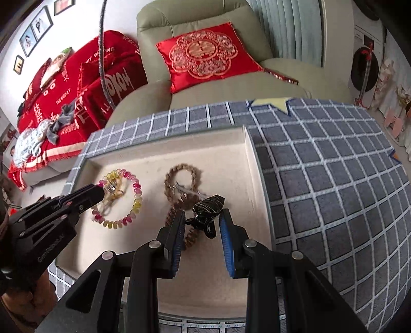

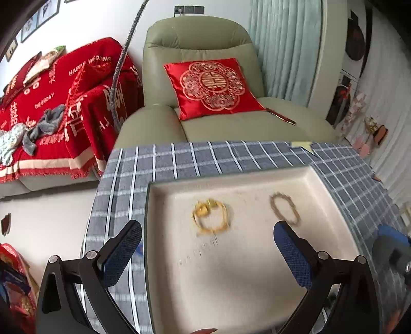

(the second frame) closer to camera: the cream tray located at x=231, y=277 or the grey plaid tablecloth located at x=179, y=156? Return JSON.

{"value": "cream tray"}

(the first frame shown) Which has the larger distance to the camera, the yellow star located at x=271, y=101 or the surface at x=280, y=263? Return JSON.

{"value": "yellow star located at x=271, y=101"}

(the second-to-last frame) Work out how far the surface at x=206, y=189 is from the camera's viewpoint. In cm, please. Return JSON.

{"value_cm": 18.7}

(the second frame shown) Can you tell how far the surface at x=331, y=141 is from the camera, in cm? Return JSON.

{"value_cm": 53.7}

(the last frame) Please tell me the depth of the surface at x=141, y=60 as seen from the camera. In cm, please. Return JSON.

{"value_cm": 96.5}

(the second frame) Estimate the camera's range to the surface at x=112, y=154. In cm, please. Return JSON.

{"value_cm": 30.5}

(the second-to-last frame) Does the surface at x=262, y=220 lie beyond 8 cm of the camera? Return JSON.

{"value": true}

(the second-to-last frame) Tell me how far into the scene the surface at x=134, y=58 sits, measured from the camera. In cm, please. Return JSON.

{"value_cm": 88.8}

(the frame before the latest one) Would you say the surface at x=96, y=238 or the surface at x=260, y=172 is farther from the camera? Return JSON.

{"value": "surface at x=96, y=238"}

